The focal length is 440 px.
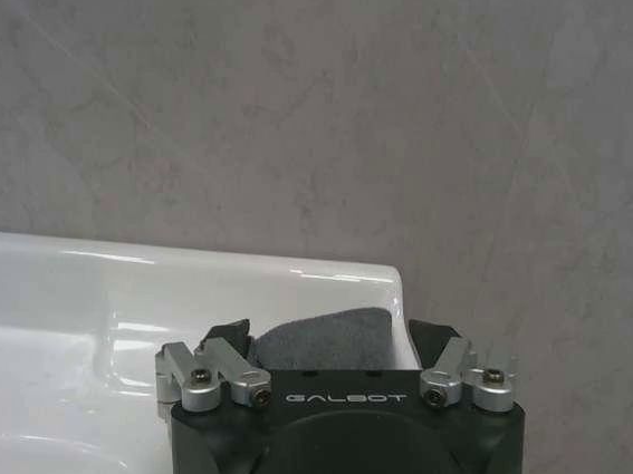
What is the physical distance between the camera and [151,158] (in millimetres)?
289

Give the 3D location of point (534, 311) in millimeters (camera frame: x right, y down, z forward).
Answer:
(175, 60, 354)

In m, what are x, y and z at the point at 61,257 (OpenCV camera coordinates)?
(-0.179, 0.014, 0.302)

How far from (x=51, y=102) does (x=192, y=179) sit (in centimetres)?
9.9

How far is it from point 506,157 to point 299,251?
0.512 ft

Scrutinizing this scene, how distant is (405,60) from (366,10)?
38 mm

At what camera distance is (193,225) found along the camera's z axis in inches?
12.43

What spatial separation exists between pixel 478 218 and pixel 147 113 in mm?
236

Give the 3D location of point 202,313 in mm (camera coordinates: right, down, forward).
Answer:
(-83, 56, 317)

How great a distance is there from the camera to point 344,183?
0.300 meters

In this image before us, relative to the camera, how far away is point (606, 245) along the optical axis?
32.4 cm

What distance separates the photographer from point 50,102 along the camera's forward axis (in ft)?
0.896

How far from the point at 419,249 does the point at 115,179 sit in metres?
0.221

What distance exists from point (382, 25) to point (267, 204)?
5.35 inches

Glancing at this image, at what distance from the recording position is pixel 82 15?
0.823 feet

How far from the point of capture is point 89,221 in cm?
31.0

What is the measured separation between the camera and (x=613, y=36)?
26.3 cm

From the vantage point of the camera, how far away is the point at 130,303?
0.312 meters
